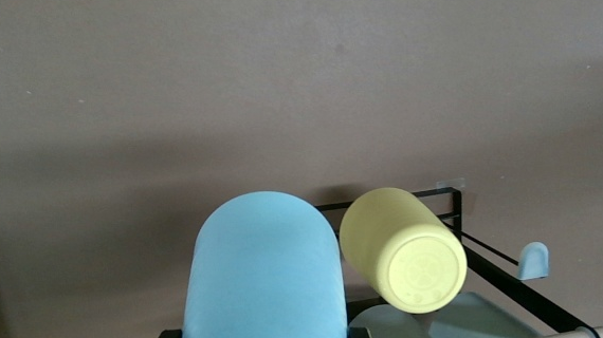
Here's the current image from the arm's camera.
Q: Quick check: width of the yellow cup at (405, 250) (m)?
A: roughly 0.062 m
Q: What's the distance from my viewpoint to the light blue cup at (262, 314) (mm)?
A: Approximately 129 mm.
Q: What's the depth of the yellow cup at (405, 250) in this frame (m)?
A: The camera is 0.251 m from the yellow cup at (405, 250).
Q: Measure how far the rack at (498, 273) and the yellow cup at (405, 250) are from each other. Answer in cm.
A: About 12.3 cm.
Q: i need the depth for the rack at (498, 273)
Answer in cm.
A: About 32.4 cm from the camera.
